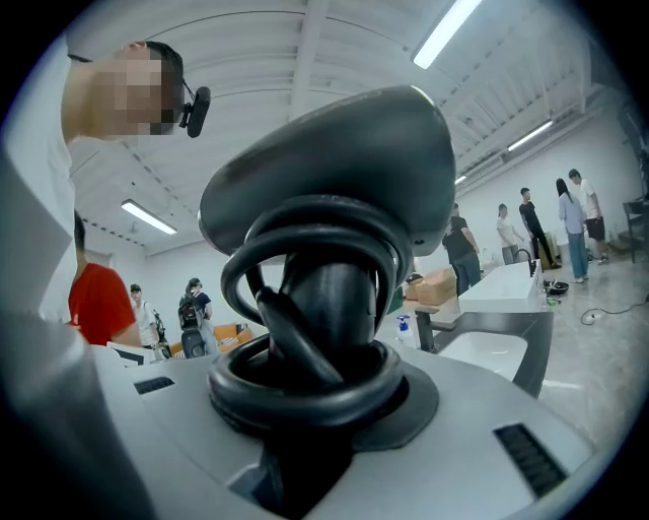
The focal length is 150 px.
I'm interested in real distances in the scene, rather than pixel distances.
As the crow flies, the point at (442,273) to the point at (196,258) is 5.45m.
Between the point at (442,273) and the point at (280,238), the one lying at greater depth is the point at (442,273).
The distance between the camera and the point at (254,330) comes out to 2.95m.
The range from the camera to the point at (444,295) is 2.65m.
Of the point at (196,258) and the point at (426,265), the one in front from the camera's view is the point at (196,258).
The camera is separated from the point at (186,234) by 2.68m.
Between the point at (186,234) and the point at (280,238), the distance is 4.06m.
